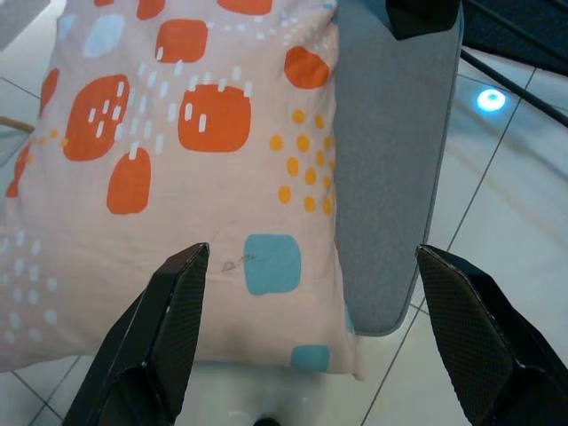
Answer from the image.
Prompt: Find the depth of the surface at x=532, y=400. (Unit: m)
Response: 0.068 m.

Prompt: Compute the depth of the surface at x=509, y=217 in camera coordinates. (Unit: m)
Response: 0.752 m.

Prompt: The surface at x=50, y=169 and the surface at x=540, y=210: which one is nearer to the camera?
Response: The surface at x=50, y=169.

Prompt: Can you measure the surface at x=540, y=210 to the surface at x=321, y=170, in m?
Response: 0.667 m.

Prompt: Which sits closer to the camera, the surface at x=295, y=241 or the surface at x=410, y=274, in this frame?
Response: The surface at x=295, y=241.

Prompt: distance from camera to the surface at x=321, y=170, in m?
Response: 0.312 m.

